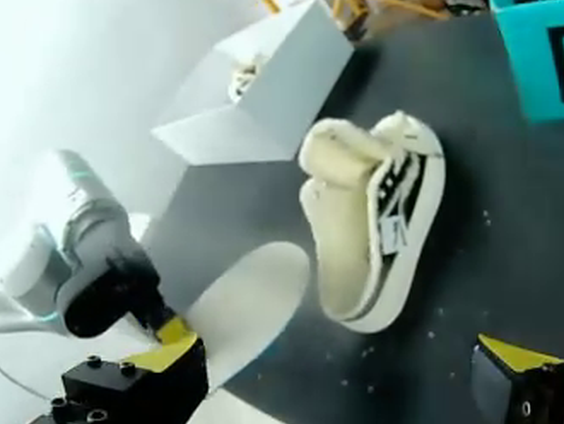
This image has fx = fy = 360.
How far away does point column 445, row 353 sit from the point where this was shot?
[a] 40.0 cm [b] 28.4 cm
b
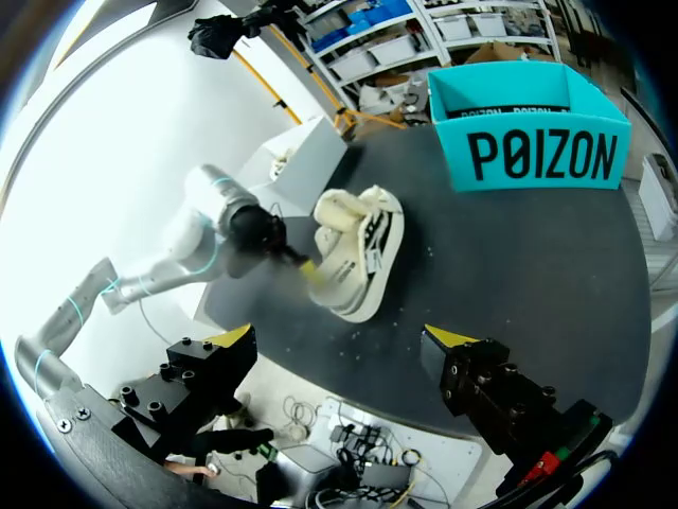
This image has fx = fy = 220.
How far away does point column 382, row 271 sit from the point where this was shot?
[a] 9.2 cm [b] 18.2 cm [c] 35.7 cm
c
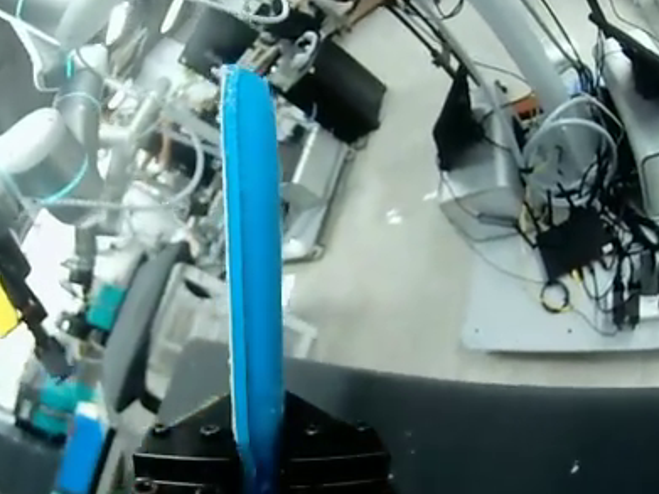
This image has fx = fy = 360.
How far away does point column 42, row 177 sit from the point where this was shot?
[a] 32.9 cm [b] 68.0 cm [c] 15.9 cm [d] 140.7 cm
a
